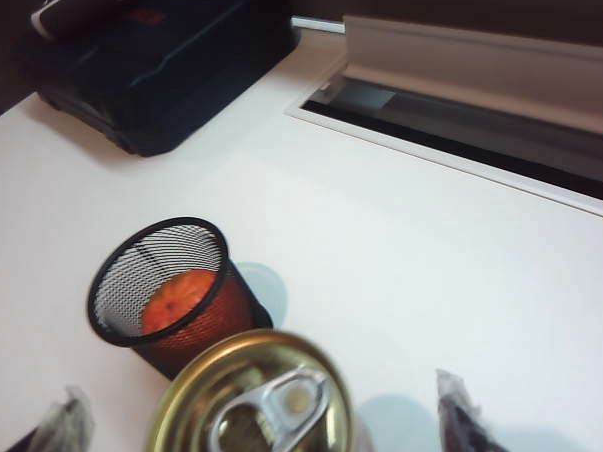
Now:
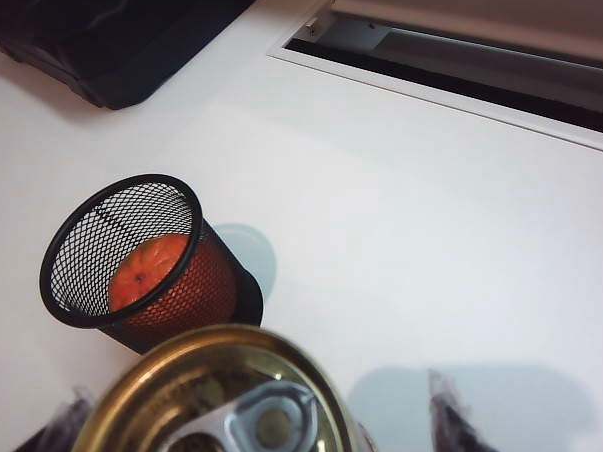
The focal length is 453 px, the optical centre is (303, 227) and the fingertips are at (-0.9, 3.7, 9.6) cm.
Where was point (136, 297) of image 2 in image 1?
[167, 323]
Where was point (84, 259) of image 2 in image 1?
[123, 288]
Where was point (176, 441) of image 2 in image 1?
[230, 408]
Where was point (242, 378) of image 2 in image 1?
[276, 367]
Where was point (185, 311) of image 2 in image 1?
[209, 336]
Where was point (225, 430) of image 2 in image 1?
[264, 401]
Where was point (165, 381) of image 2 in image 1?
[221, 365]
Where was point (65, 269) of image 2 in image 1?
[107, 296]
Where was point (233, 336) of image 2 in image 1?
[270, 338]
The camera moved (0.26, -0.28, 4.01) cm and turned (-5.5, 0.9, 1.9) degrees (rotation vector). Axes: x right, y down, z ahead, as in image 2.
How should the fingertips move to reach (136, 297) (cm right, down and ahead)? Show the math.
Match in image 1: (167, 323)
Lens distortion: small
With the camera's turn undone = (167, 323) rotated by (5.5, -0.9, -1.9) degrees = (164, 283)
Disparity in x = 164 - 136 = 28 px
Pixels from centre = 164 - 303 = -139 px
Depth = (focal length × move right - pixels from centre × move ahead) / disparity = (453 × 0.26 - (-139) × 4.01) / 28 = (117.78 - (-557.39)) / 28 = 675.17 / 28 = 24.1 cm
Right of the camera = (x - centre x) × depth / focal length = (136 - 303) × 24.1 / 453 = -8.9 cm
Down from the camera = (y - centre y) × depth / focal length = (297 - 227) × 24.1 / 453 = 3.7 cm
From the fingertips = (right, down, depth) - fingertips = (-8.9, 3.7, 24.1) - (-0.9, 3.7, 9.6) = (-8.0, 0.0, 14.5) cm
Between the fingers? no
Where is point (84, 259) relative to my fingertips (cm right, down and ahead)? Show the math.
Match in image 1: (123, 288)
Lens distortion: small
With the camera's turn undone = (123, 288) rotated by (5.5, -0.9, -1.9) degrees = (118, 250)
Disparity in x = 118 - 84 = 34 px
Pixels from centre = 118 - 303 = -185 px
Depth = (focal length × move right - pixels from centre × move ahead) / disparity = (453 × 0.26 - (-185) × 4.01) / 34 = (117.78 - (-741.85)) / 34 = 859.63 / 34 = 25.3 cm
Right of the camera = (x - centre x) × depth / focal length = (84 - 303) × 25.3 / 453 = -12.2 cm
Down from the camera = (y - centre y) × depth / focal length = (259 - 227) × 25.3 / 453 = 1.8 cm
From the fingertips = (right, down, depth) - fingertips = (-12.2, 1.8, 25.3) - (-0.9, 3.7, 9.6) = (-11.3, -1.9, 15.7) cm
Between the fingers? no
